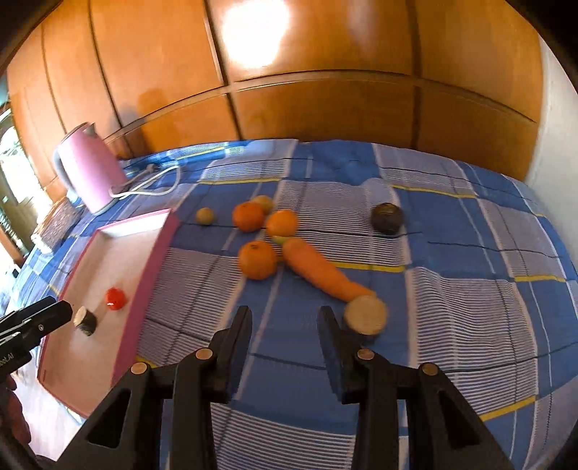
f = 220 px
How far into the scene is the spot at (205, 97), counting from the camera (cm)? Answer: 39.6
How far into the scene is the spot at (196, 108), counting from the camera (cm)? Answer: 41.4
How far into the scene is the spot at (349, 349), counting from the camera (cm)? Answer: 8.0
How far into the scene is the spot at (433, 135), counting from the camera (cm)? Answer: 34.6
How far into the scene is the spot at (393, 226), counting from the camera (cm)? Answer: 23.3
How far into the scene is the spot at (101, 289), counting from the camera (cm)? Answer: 24.4
